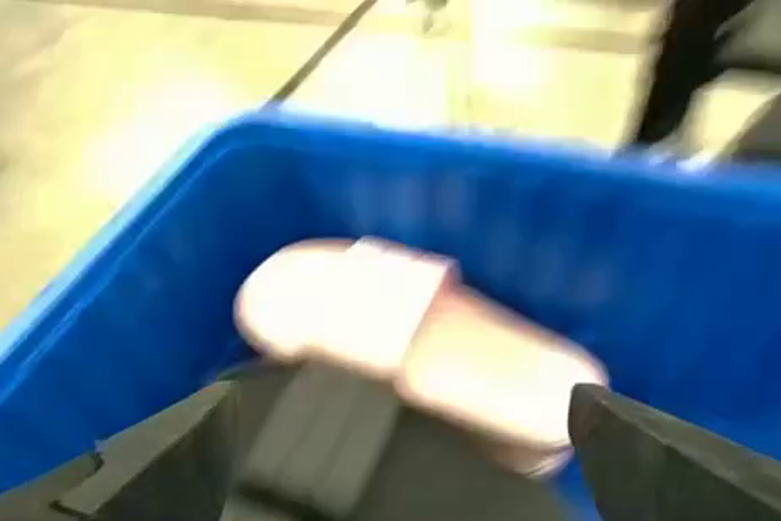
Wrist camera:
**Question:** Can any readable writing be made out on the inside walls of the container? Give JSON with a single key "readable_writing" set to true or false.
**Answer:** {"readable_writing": false}

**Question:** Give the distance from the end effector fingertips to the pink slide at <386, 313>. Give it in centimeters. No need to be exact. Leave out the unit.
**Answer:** 24

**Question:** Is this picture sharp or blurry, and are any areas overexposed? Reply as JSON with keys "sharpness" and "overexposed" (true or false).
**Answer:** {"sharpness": "blurry", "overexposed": true}

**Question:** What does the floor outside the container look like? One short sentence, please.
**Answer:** The floor is a pale yellowish colour with bright glare on it.

